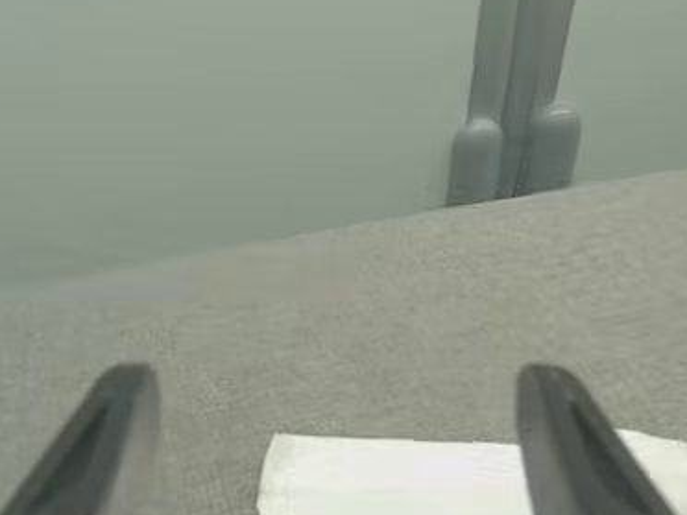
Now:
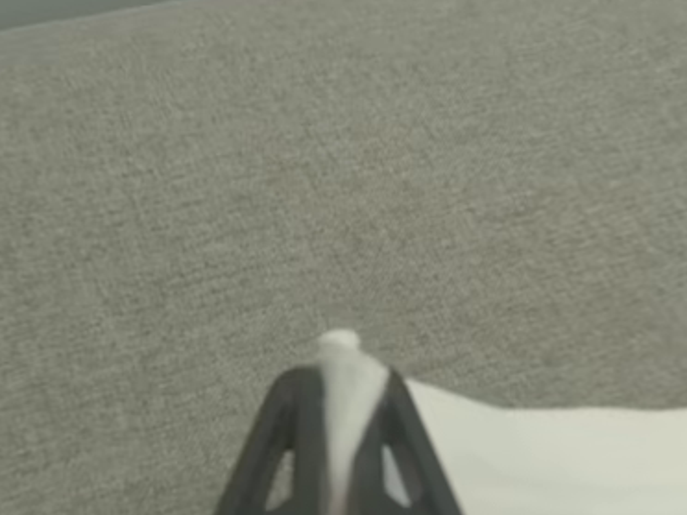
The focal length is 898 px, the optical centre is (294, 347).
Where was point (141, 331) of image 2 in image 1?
[242, 397]
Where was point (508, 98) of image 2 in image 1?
[476, 278]
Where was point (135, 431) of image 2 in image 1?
[235, 443]
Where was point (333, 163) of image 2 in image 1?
[361, 315]
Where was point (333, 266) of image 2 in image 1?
[355, 365]
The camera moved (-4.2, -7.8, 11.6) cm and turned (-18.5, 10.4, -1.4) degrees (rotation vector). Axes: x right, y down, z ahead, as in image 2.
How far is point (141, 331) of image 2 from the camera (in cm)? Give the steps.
In image 1: (242, 397)
Lens distortion: small
Corrected for the turn = (242, 397) rotated by (18.5, -10.4, 1.4) degrees = (71, 94)
Disparity in y = 94 - 331 = -237 px
Pixels from centre = 94 - 347 = -253 px
Depth = (focal length * move down - pixels from centre * move ahead) / disparity = (898 * (-7.8) - (-253) * 11.6) / (-237) = (-7004.4 - (-2934.8)) / (-237) = -4069.6 / (-237) = 17.2 cm
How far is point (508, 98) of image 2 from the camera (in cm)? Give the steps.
In image 1: (476, 278)
Lens distortion: small
Corrected for the turn = (476, 278) rotated by (18.5, -10.4, 1.4) degrees = (322, -25)
Disparity in x = 322 - 508 = -186 px
Pixels from centre = 322 - 294 = 28 px
Depth = (focal length * move right - pixels from centre * move ahead) / disparity = (898 * (-4.2) - 28 * 11.6) / (-186) = (-3771.6 - 324.8) / (-186) = -4096.4 / (-186) = 22.0 cm
